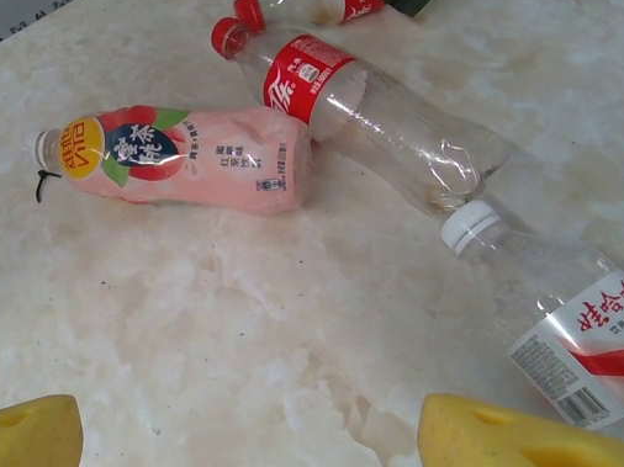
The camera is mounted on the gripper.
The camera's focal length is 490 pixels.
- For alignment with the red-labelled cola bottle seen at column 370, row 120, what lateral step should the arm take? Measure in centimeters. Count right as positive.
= 8.1
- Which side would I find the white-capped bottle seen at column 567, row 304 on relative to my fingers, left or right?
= right
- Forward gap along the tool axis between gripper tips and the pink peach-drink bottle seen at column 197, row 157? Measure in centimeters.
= 23.0
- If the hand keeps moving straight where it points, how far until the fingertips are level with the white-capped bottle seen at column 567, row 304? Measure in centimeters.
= 11.5
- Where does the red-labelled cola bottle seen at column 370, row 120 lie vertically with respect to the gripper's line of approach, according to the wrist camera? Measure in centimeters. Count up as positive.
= 0.3
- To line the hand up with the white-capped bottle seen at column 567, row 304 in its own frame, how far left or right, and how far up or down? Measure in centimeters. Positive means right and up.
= (14.7, -5.2)
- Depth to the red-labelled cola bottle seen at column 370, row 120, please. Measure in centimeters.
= 31.6
